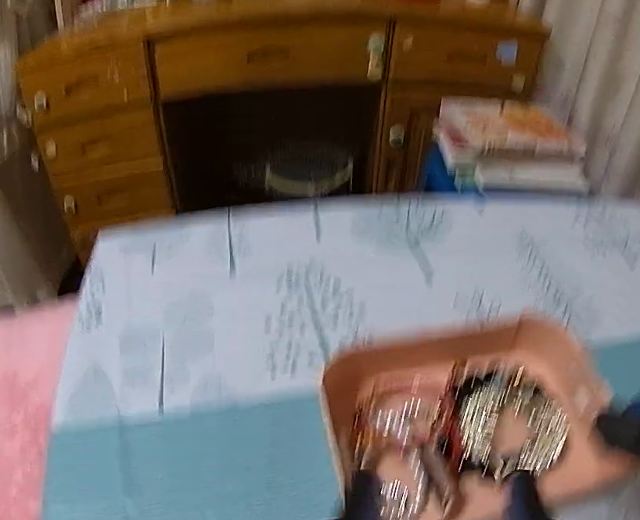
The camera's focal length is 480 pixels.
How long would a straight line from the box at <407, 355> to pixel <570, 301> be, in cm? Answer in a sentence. In the real scene, the box at <407, 355> and pixel <570, 301> are separated by 17.9 centimetres, point to point.
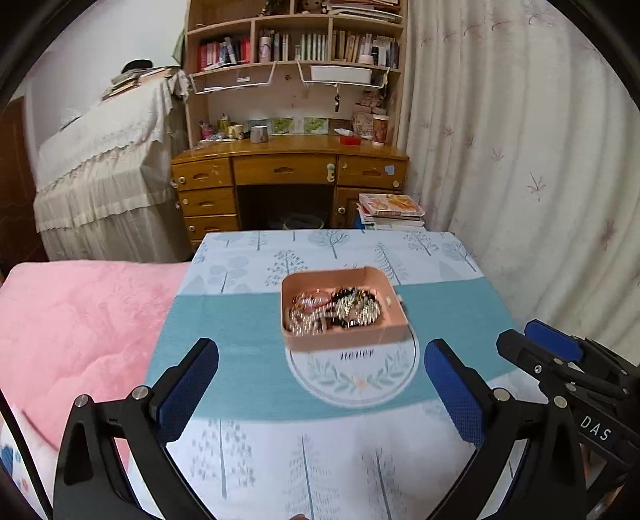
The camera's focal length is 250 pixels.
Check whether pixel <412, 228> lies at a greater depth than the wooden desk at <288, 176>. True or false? false
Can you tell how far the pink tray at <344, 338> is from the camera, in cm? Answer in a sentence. The z-distance from the camera to the pink tray at <344, 338> is 33.3 centimetres.
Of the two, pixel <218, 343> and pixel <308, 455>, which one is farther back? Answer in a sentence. For pixel <218, 343> versus pixel <308, 455>, the deeper object is pixel <218, 343>.
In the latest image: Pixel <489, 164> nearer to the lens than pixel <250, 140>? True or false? true
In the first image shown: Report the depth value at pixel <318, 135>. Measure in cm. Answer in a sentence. The camera sees pixel <318, 135> at a depth of 139.9 centimetres.
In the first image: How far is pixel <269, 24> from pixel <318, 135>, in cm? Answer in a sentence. Pixel <269, 24> and pixel <318, 135> sit about 51.5 centimetres from each other.
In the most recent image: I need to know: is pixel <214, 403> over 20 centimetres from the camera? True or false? true
